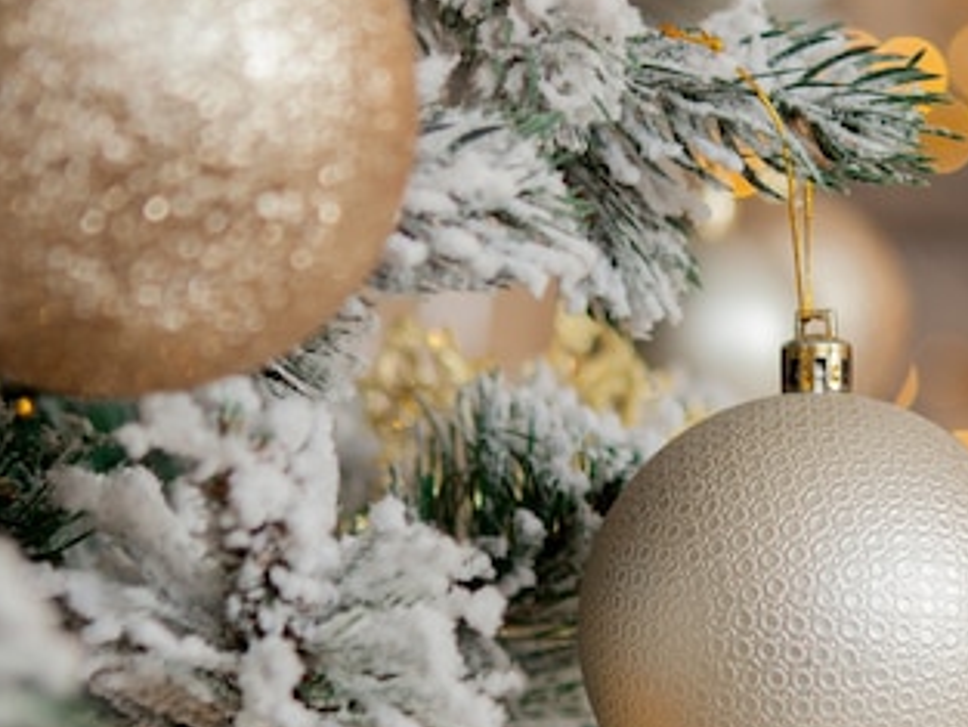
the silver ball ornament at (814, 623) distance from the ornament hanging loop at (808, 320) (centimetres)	6.4
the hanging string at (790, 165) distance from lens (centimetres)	46.9
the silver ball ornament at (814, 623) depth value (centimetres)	43.3
